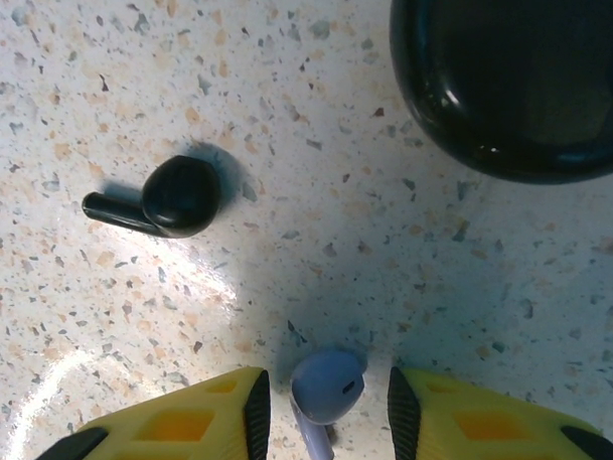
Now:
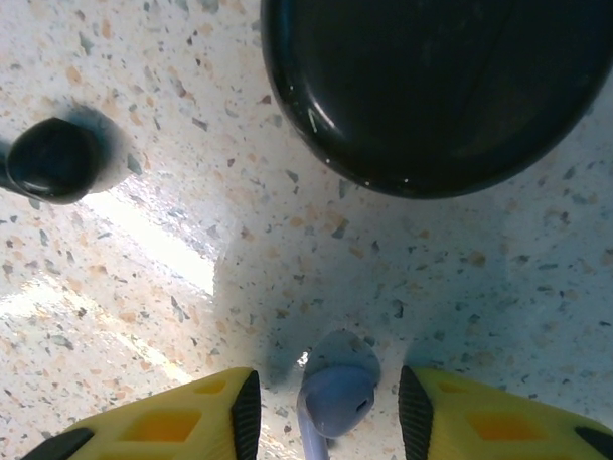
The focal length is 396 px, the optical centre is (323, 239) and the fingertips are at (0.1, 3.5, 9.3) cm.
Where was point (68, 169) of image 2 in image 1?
[194, 200]
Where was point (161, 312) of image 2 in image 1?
[278, 338]
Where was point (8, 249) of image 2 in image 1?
[128, 289]
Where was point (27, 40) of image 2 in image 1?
[151, 90]
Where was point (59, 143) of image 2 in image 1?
[187, 176]
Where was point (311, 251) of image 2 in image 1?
[431, 257]
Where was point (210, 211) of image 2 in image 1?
[326, 229]
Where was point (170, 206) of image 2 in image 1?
[285, 229]
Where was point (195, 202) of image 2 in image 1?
[311, 222]
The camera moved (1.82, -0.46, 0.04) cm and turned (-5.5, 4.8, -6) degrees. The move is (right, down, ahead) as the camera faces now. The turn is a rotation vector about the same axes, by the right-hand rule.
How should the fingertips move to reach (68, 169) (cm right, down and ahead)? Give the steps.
Match in image 1: (194, 200)
Lens distortion: small
Without the rotation = (194, 200) rotated by (5.5, -4.8, 6) degrees = (161, 144)
Parallax in x = 161 − 68 = 93 px
Pixels from centre = 161 − 323 = -162 px
Depth = (focal length × move right − pixels from centre × move ahead) / parallax = (396 × 1.82 − (-162) × 0.04) / 93 = (720.72 − (-6.48)) / 93 = 727.2 / 93 = 7.8 cm
Right of the camera = (x − centre x) × depth / focal length = (68 − 323) × 7.8 / 396 = -5.0 cm
Down from the camera = (y − centre y) × depth / focal length = (169 − 239) × 7.8 / 396 = -1.4 cm
Offset = (right, down, depth) − fingertips = (-5.0, -1.4, 7.8) − (0.1, 3.5, 9.3) = (-5.1, -4.9, -1.5) cm
Between the fingers? no
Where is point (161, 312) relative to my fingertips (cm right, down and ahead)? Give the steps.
Match in image 1: (278, 338)
Lens distortion: small
Without the rotation = (278, 338) rotated by (5.5, -4.8, 6) degrees = (237, 293)
Parallax in x = 237 − 161 = 76 px
Pixels from centre = 237 − 323 = -86 px
Depth = (focal length × move right − pixels from centre × move ahead) / parallax = (396 × 1.82 − (-86) × 0.04) / 76 = (720.72 − (-3.44)) / 76 = 724.16 / 76 = 9.5 cm
Right of the camera = (x − centre x) × depth / focal length = (161 − 323) × 9.5 / 396 = -3.9 cm
Down from the camera = (y − centre y) × depth / focal length = (312 − 239) × 9.5 / 396 = 1.8 cm
Offset = (right, down, depth) − fingertips = (-3.9, 1.8, 9.5) − (0.1, 3.5, 9.3) = (-4.0, -1.7, 0.2) cm
Between the fingers? maybe
